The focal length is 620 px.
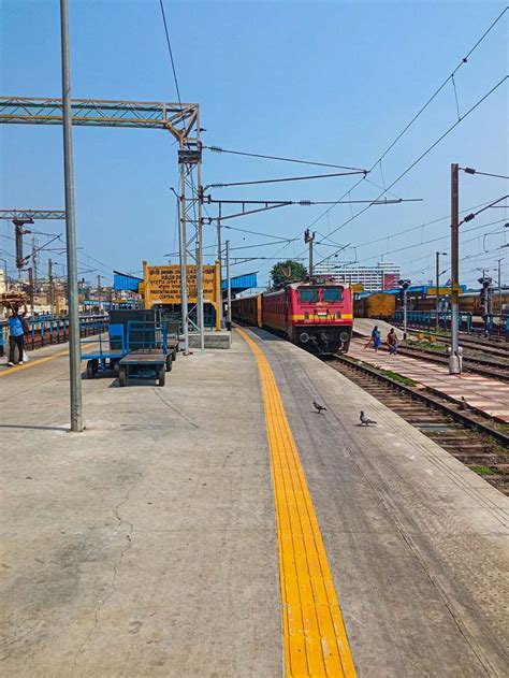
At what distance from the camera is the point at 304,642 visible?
3348 mm

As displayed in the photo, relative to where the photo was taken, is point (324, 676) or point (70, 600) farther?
point (70, 600)

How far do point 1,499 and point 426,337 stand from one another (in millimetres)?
31176

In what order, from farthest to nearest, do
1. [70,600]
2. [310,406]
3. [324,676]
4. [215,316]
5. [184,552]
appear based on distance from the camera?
[215,316] → [310,406] → [184,552] → [70,600] → [324,676]

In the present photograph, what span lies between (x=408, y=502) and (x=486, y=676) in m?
2.75

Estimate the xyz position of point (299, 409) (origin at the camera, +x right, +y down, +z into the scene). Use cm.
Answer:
(76, 121, 1067)

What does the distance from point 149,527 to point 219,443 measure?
9.54 feet

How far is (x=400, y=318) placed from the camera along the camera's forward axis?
57031 mm

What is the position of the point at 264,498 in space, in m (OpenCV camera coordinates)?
(0.09, 1.45, 5.70)

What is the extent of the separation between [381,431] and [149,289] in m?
20.4

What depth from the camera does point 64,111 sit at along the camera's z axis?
26.6 feet

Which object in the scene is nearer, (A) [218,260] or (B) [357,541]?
(B) [357,541]

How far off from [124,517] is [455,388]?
12.0 meters

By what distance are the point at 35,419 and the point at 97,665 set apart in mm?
6300

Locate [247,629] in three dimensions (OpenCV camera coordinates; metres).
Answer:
(-0.04, 1.61, 3.46)

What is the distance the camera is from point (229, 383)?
13.6 meters

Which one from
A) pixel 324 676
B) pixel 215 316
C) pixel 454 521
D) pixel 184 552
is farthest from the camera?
pixel 215 316

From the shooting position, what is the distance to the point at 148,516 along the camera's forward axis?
202 inches

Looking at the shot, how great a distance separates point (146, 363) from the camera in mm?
11922

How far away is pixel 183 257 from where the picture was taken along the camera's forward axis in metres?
20.2

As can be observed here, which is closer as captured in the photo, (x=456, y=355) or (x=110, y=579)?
(x=110, y=579)

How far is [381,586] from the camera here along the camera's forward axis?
4.05 meters

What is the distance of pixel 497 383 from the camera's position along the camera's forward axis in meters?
16.5
